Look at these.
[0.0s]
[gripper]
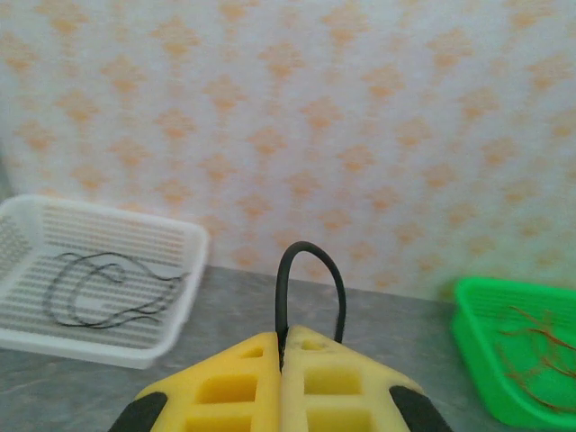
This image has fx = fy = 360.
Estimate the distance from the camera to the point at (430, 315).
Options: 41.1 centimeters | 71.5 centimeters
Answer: 71.5 centimeters
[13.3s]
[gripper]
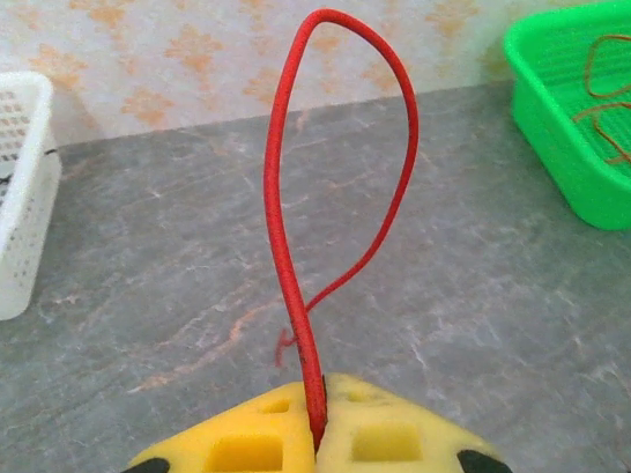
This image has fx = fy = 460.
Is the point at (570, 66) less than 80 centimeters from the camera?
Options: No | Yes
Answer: Yes
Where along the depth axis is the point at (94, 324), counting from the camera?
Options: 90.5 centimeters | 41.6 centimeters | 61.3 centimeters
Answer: 41.6 centimeters
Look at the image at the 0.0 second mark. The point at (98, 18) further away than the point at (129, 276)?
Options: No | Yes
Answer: No
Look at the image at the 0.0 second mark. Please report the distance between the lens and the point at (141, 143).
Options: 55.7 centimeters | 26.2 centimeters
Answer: 55.7 centimeters
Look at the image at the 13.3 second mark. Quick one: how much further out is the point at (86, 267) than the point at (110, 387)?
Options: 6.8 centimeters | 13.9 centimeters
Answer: 6.8 centimeters
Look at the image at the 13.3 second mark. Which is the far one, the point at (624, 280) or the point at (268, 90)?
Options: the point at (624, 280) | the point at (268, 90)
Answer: the point at (268, 90)
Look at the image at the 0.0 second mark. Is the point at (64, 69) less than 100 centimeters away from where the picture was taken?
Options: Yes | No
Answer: Yes
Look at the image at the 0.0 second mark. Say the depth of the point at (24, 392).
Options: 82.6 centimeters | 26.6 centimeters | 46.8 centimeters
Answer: 46.8 centimeters
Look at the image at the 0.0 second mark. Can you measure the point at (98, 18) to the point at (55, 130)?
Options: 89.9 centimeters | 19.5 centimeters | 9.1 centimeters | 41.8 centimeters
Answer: 19.5 centimeters
